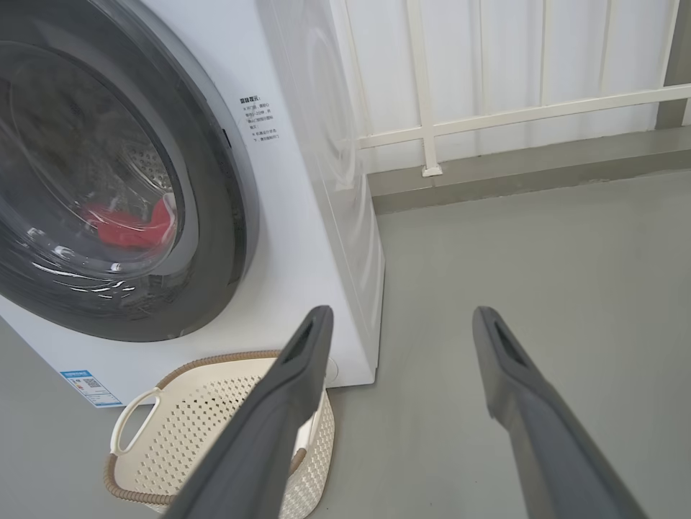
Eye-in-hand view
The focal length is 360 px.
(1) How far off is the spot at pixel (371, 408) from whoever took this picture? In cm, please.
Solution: 63.8 centimetres
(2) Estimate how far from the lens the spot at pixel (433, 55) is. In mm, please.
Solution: 1240 millimetres
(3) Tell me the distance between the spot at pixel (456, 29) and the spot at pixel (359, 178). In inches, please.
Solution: 30.2 inches
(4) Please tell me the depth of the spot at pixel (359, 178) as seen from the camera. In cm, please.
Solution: 81.8 centimetres
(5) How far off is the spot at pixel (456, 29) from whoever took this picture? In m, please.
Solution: 1.185 metres
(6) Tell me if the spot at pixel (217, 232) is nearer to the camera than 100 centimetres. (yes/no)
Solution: yes
